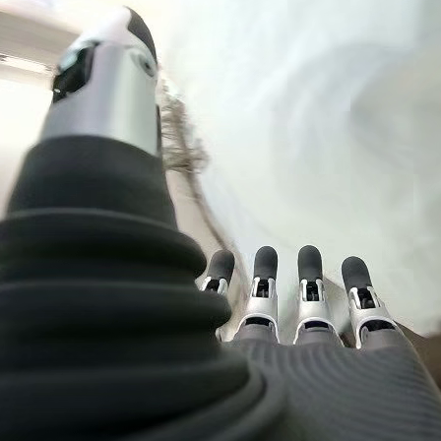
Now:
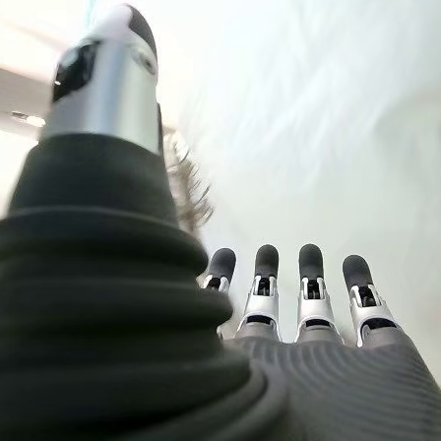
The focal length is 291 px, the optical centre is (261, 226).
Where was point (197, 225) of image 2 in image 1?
[195, 172]
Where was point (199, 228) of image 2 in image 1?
[197, 176]
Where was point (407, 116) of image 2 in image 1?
[381, 101]
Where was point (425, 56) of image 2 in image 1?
[404, 33]
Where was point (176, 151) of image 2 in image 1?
[166, 89]
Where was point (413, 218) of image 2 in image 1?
[383, 201]
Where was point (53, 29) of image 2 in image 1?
out of view
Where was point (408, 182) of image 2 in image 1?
[379, 168]
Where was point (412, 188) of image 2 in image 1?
[384, 174]
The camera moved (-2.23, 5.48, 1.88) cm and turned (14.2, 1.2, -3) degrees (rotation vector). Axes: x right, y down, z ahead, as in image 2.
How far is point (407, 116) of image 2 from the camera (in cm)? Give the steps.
Match in image 1: (381, 101)
Lens distortion: small
With the camera's turn undone = (381, 101) rotated by (-14.2, -1.2, 3) degrees = (370, 186)
Disparity in y = 186 − 116 = 70 px
Pixels from centre = 186 − 226 = -40 px
Depth = (focal length × move down − pixels from centre × move ahead) ÷ disparity = (291 × 5.48 − (-40) × 1.88) ÷ 70 = (1594.68 − (-75.2)) ÷ 70 = 1669.88 ÷ 70 = 23.9 cm
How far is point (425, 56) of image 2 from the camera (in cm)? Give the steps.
Match in image 1: (404, 33)
Lens distortion: small
With the camera's turn undone = (404, 33) rotated by (-14.2, -1.2, 3) degrees = (388, 131)
Disparity in y = 131 − 56 = 75 px
Pixels from centre = 131 − 226 = -95 px
Depth = (focal length × move down − pixels from centre × move ahead) ÷ disparity = (291 × 5.48 − (-95) × 1.88) ÷ 75 = (1594.68 − (-178.6)) ÷ 75 = 1773.28 ÷ 75 = 23.6 cm
